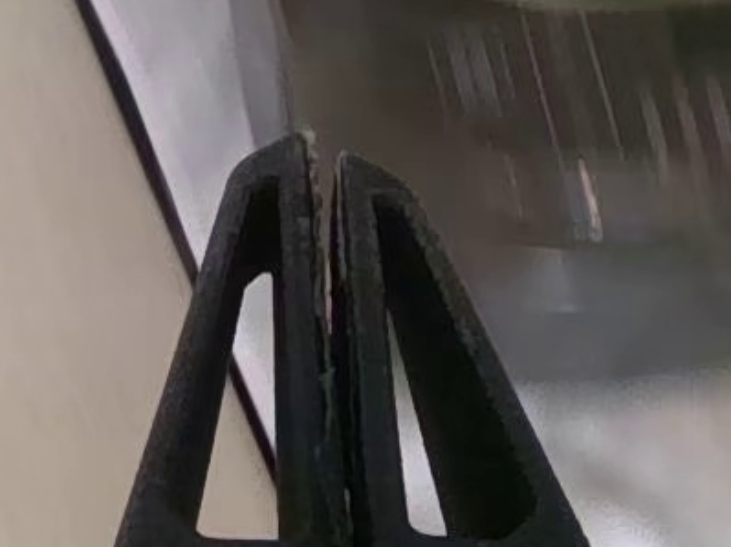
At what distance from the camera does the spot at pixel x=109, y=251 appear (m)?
about 0.529 meters
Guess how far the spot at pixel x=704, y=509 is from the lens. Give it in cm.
about 49.5 centimeters
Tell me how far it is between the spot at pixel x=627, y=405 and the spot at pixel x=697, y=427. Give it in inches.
about 1.1 inches
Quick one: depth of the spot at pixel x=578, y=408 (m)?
about 0.509 meters
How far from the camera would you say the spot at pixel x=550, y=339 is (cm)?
about 42.8 centimeters
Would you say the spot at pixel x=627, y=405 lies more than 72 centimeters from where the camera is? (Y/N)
N
